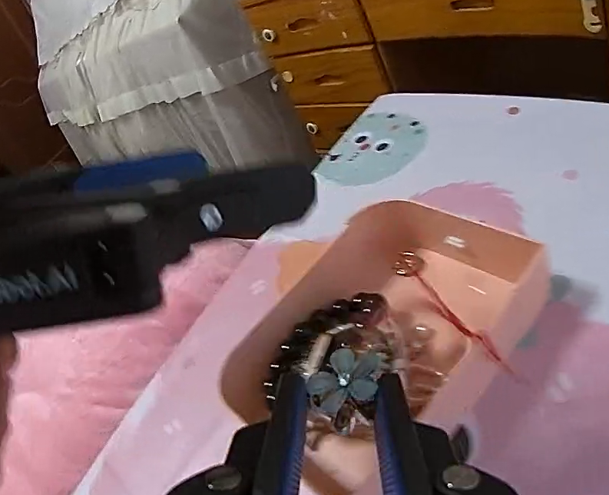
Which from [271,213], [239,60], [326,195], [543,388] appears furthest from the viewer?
[239,60]

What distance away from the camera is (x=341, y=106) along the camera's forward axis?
116.5 cm

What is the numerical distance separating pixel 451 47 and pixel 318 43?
0.343 meters

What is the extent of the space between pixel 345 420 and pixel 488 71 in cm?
109.2

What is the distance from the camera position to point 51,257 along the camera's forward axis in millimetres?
85

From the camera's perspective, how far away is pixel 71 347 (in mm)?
679

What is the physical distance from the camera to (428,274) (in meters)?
0.318

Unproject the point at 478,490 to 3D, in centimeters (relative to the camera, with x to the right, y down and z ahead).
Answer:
(3.0, 4.3, 7.1)

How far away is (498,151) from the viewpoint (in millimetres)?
379

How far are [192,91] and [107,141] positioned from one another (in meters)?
0.744

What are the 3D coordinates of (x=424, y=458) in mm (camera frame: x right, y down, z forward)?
(23, 42, 84)

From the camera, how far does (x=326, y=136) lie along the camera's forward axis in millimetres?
1285

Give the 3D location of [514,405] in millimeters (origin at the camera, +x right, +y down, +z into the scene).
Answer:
(115, 87, 229)

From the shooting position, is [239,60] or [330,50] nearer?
[330,50]

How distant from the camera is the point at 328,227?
40.5cm

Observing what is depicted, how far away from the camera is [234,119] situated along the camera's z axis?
1.286m

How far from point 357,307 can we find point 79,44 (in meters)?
1.812

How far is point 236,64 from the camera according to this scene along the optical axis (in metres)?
1.230

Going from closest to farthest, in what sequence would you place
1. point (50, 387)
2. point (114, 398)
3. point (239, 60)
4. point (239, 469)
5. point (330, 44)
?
point (239, 469), point (114, 398), point (50, 387), point (330, 44), point (239, 60)

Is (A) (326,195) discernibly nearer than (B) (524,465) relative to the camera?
No

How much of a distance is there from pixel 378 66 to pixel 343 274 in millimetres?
808

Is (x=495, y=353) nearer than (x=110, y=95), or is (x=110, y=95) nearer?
(x=495, y=353)

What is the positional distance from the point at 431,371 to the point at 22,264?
23.5 centimetres
